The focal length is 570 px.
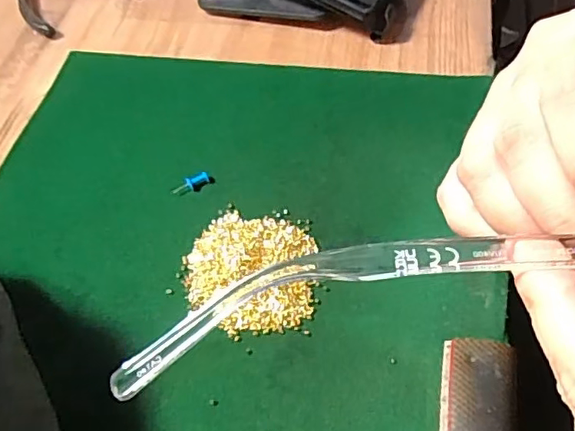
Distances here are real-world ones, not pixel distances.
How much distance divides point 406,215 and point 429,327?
72 mm

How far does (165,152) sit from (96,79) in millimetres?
91

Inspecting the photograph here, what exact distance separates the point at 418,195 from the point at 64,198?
218mm

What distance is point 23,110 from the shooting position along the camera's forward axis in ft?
1.360

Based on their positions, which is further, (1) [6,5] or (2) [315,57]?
(1) [6,5]

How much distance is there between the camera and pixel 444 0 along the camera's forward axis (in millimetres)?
442

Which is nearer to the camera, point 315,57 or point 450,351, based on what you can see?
point 450,351

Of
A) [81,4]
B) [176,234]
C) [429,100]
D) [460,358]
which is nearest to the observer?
[460,358]

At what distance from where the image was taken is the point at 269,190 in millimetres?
350

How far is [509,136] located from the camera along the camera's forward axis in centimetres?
14.1

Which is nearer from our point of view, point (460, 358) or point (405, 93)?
point (460, 358)

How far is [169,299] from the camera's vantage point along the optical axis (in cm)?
31.2

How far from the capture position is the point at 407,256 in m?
0.132

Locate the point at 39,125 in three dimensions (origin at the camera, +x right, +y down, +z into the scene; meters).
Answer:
(-0.166, -0.060, 0.405)

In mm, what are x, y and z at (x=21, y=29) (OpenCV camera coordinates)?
(-200, -140, 462)

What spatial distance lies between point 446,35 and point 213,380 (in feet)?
0.978

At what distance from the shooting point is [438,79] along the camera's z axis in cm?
38.8

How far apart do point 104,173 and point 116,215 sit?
0.036 m

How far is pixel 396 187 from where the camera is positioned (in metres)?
0.338

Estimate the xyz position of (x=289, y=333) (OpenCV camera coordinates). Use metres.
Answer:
(0.001, 0.062, 0.291)

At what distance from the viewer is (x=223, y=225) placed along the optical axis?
0.333 meters

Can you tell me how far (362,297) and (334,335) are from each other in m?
0.026

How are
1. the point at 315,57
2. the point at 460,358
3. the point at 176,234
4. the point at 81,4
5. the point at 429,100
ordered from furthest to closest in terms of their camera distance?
the point at 81,4 > the point at 315,57 > the point at 429,100 > the point at 176,234 > the point at 460,358
